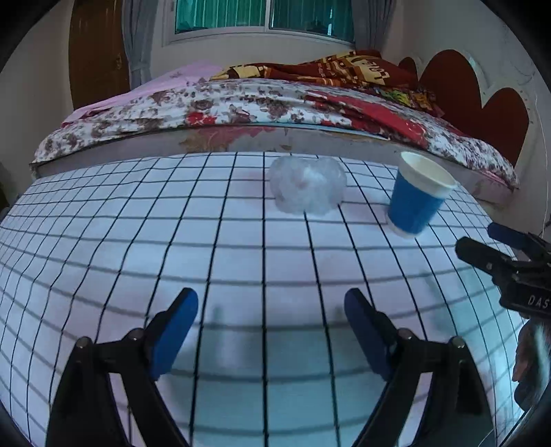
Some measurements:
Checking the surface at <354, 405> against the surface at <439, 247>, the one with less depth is the surface at <354, 405>.
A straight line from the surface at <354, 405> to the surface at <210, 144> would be 439 mm long.
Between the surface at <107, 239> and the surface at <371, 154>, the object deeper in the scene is the surface at <371, 154>.
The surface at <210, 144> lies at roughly 377 mm from the camera.
